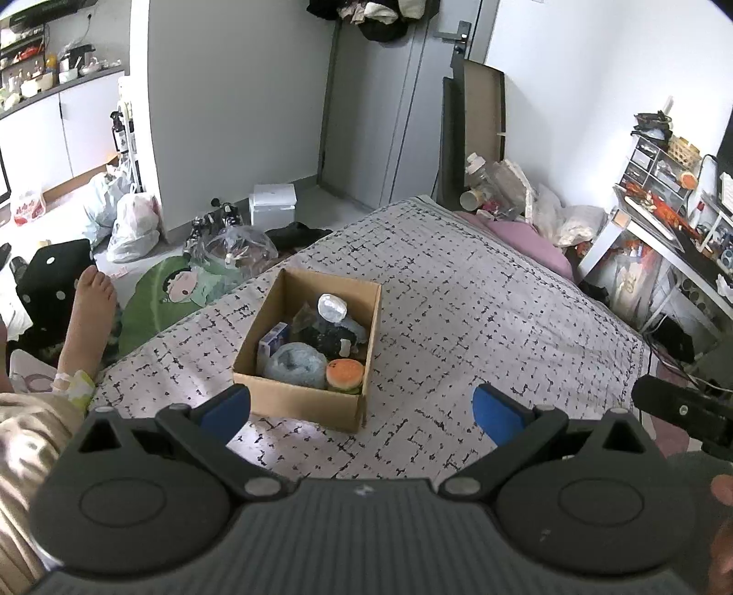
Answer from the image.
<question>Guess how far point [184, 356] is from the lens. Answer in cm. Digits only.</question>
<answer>45.1</answer>
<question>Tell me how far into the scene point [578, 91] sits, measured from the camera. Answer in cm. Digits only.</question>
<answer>79.4</answer>
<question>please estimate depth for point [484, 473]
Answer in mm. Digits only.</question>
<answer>64</answer>
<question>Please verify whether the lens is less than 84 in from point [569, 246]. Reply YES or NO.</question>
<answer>YES</answer>
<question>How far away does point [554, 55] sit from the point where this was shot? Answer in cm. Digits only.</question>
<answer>77.5</answer>
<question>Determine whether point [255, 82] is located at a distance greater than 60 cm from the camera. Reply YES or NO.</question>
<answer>YES</answer>
